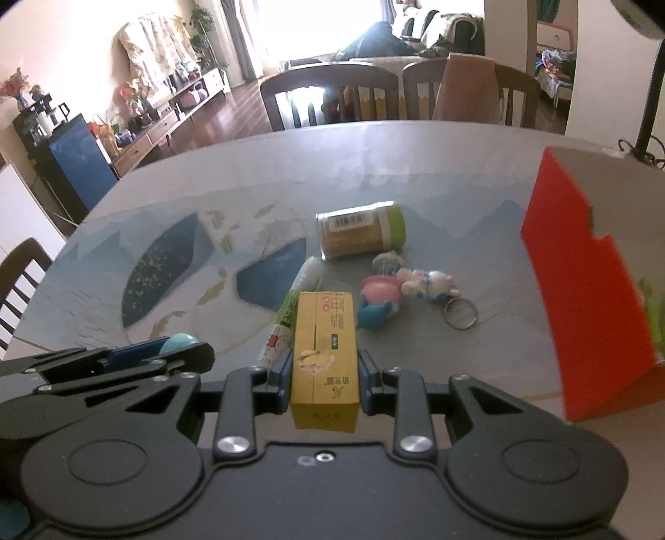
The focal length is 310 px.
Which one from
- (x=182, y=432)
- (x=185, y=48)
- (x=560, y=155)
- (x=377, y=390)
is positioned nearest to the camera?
(x=182, y=432)

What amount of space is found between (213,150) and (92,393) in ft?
1.786

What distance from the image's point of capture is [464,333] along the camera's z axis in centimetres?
22.7

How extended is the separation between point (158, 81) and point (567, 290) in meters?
3.751

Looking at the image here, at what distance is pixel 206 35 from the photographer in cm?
294.2

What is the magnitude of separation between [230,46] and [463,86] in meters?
4.183

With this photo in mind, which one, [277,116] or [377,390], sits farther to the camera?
[277,116]

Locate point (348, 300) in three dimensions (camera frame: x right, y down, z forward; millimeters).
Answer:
(10, 8, 151)

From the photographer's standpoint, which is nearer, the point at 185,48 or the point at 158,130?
the point at 158,130

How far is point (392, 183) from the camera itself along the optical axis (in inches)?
14.20

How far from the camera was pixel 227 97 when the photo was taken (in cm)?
353.9

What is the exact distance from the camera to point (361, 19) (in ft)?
9.970

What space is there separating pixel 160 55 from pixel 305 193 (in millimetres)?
3637

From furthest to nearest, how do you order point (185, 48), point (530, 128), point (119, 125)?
1. point (185, 48)
2. point (119, 125)
3. point (530, 128)

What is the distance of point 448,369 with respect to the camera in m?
0.212

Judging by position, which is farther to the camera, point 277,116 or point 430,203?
point 277,116

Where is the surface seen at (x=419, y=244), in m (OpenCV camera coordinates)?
(0.091, -0.039, 0.293)

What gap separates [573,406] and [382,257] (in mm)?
198

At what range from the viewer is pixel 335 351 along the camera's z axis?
128 mm

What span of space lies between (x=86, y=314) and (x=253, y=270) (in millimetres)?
252

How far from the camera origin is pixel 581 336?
161 mm

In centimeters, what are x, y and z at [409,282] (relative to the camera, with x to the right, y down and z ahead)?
(6.3, -0.2, 23.3)

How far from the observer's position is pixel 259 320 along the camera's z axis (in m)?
0.270
